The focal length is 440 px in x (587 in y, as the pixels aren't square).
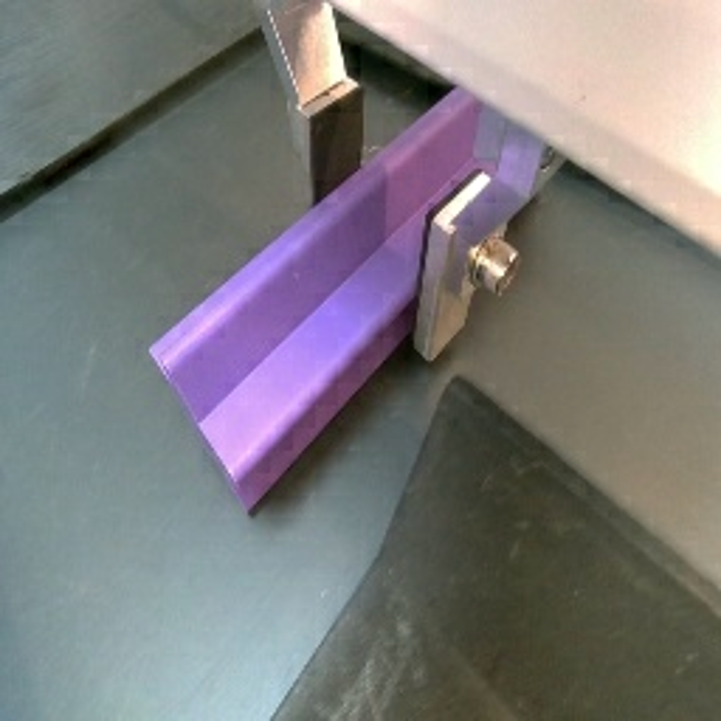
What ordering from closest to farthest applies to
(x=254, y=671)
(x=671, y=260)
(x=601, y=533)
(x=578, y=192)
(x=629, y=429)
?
(x=601, y=533) < (x=254, y=671) < (x=629, y=429) < (x=671, y=260) < (x=578, y=192)

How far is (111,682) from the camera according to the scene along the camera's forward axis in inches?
4.27

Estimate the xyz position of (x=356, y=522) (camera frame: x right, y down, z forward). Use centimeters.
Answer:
(0.1, 3.3, 12.4)

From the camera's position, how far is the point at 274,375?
12.5 centimetres

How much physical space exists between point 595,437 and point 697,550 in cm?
3.1

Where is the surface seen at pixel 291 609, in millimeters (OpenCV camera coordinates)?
(-16, 48, 114)

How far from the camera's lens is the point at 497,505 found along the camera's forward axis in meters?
0.09

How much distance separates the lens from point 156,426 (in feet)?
0.47

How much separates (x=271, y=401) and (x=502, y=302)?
87 mm

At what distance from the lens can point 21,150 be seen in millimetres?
197

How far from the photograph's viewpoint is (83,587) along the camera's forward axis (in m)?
0.12

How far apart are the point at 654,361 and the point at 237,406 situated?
5.16 inches

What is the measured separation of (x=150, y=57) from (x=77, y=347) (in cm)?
13.0

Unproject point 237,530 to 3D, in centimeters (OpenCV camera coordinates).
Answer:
(-3.2, 3.6, 12.5)

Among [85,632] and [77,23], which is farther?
[77,23]

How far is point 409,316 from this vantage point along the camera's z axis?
0.14 m

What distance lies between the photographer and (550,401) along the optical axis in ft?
0.45

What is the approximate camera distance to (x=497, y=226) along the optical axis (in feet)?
0.39

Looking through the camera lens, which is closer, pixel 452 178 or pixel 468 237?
pixel 468 237

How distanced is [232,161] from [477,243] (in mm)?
136

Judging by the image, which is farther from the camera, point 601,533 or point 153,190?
point 153,190

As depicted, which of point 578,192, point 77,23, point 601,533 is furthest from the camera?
point 77,23
